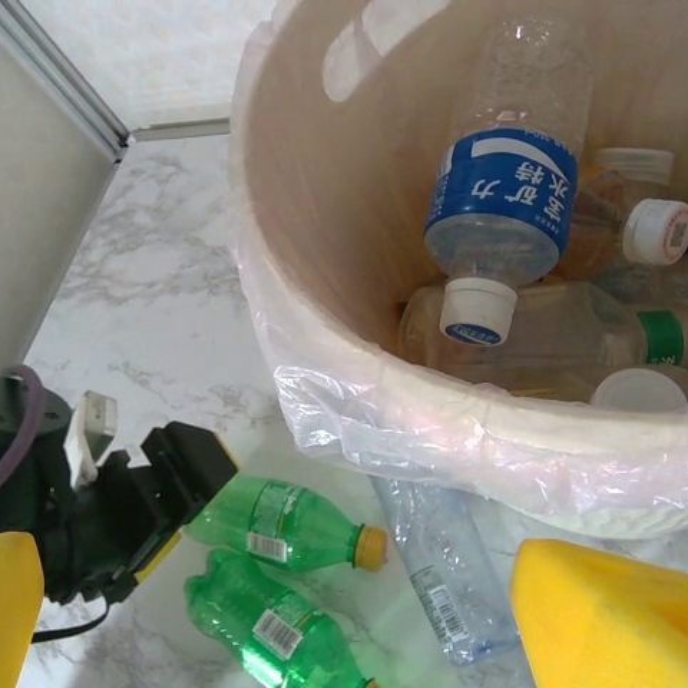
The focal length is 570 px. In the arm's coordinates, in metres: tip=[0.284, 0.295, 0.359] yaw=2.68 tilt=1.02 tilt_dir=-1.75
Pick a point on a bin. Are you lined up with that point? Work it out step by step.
Bin: pixel (318, 187)
Spot straight below the gripper: (493, 646)
Gap right in the image ~ -0.022 m
Gap up in the image ~ 0.190 m
Image right, in the arm's axes = (cos(yaw), sin(yaw)) = (cos(2.68), sin(2.68)) = (-0.895, 0.445)
Image up, in the arm's axes = (-sin(yaw), cos(yaw)) = (-0.445, -0.895)
Move = gap right * image right + gap up * image up = -0.022 * (-0.895, 0.445) + 0.190 * (-0.445, -0.895) = (-0.065, -0.180) m
Goal = tip + move = (0.284, 0.295) + (-0.065, -0.180) = (0.219, 0.115) m
Distance to move = sqrt((-0.065)**2 + (-0.180)**2) = 0.191 m
Lined up (within 0.02 m)? 0.191 >= 0.02, so no
